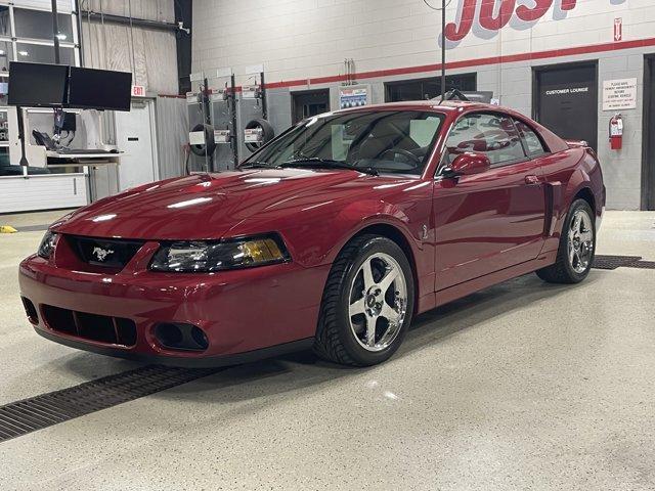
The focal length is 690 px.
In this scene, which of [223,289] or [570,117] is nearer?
[223,289]

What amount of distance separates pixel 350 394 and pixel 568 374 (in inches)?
35.7

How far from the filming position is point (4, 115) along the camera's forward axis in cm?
1170

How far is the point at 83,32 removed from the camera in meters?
13.8

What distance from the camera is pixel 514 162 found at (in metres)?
3.86

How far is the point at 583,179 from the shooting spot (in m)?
4.38

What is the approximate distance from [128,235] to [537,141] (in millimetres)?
2646

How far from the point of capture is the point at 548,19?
9.79 m

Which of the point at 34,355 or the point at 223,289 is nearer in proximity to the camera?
the point at 223,289

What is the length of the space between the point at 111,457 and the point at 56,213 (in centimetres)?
1108

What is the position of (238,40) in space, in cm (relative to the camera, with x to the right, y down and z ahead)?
(-179, -415, 1405)

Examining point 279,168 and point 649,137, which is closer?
point 279,168

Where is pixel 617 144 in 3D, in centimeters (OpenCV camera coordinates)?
(389, -135, 931)

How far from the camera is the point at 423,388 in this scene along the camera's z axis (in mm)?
2701

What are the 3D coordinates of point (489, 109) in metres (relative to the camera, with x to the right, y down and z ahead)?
(0.90, -0.75, 3.85)

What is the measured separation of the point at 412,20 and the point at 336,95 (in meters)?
1.97

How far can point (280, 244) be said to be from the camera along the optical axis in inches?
102

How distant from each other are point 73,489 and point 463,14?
999 cm

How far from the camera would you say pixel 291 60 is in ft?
43.1

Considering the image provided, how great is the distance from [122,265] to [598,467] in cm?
175

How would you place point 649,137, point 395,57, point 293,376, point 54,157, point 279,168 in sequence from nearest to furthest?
point 293,376
point 279,168
point 54,157
point 649,137
point 395,57

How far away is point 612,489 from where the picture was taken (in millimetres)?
1872

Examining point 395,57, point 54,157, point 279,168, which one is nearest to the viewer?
point 279,168
